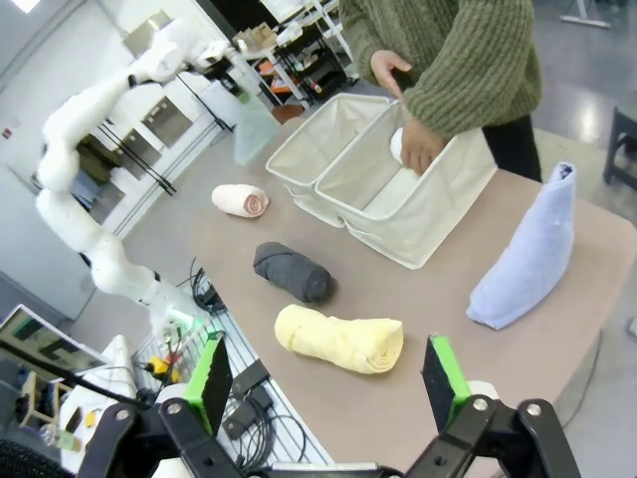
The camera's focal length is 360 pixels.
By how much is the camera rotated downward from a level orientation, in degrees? 40
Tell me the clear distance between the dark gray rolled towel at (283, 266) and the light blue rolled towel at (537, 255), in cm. 25.9
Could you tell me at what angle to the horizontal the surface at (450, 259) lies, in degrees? 0
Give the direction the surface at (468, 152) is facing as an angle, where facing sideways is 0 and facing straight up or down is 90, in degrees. 1
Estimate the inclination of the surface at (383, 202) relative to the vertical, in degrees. 89
